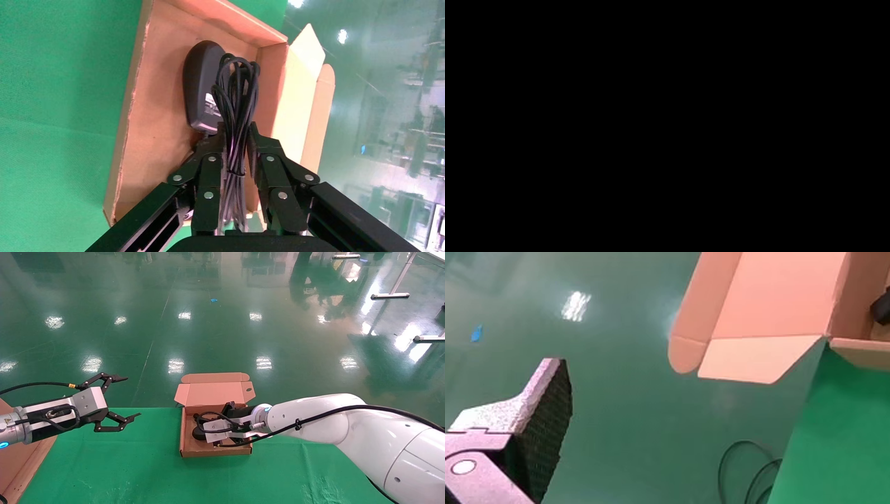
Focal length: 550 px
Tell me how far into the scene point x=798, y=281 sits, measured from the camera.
Approx. 471 millimeters.
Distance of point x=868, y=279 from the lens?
Approx. 434 millimeters.
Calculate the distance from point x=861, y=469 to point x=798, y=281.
Approx. 168 millimeters.
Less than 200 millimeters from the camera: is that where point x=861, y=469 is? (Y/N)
N.
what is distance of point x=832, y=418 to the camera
Approx. 440 millimeters.
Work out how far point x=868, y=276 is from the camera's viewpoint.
Approx. 434 millimeters.
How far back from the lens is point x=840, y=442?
Approx. 428 millimeters.
